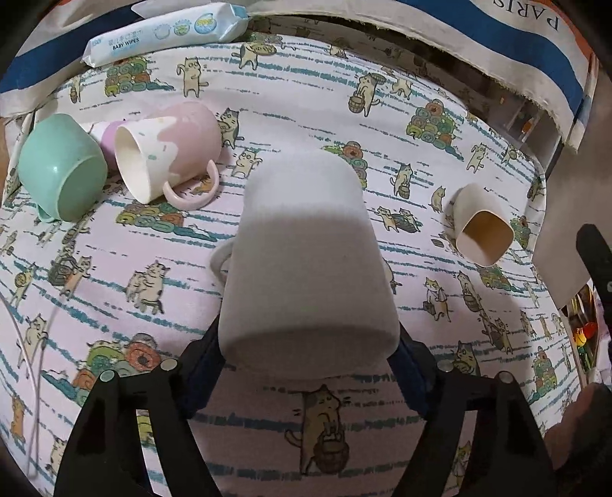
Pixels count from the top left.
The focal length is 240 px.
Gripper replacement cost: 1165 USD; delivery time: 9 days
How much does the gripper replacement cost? The gripper replacement costs 1165 USD.
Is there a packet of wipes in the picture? Yes, there is.
What's the camera's distance to the cat-print cloth @ (x=382, y=439) in cm? 9.8 centimetres from the camera.
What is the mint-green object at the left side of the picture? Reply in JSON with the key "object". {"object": "mug"}
Give me the depth of the white mug @ (x=306, y=252). (Unit: cm) It's 8.9 centimetres away.
Depth reading at the pink-and-cream mug @ (x=168, y=147) in cm? I'd say 15.6 centimetres.
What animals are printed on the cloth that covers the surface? The cloth is printed with cartoon cats.
Estimate the distance that separates the pink-and-cream mug @ (x=168, y=147) and the cat-print cloth @ (x=382, y=439). (Unit: cm) It comes to 25.7 centimetres.
